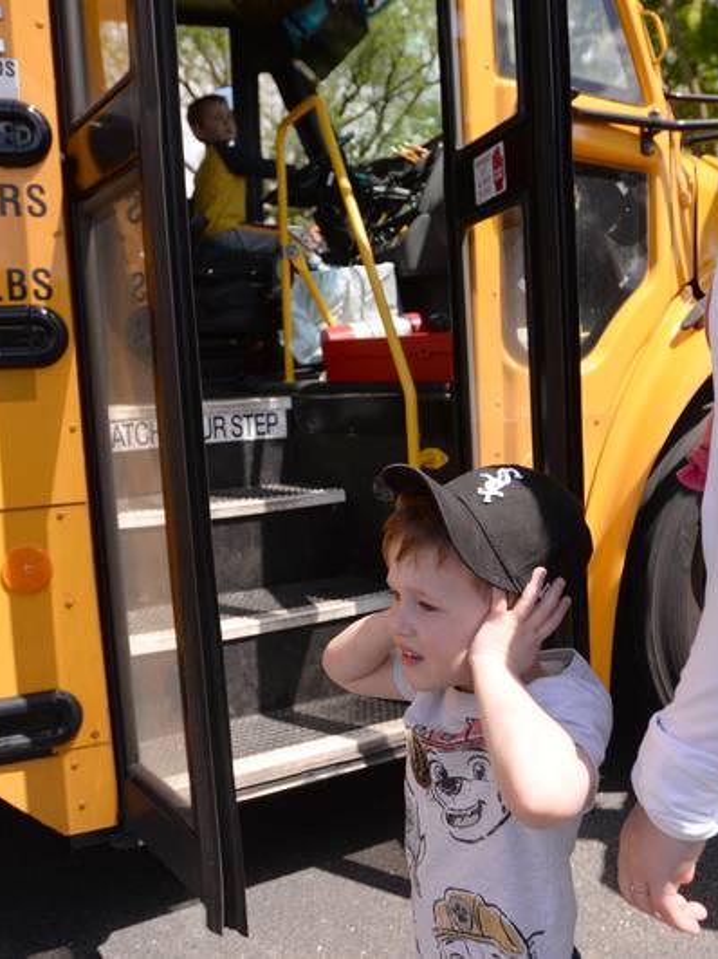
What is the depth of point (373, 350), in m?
3.154
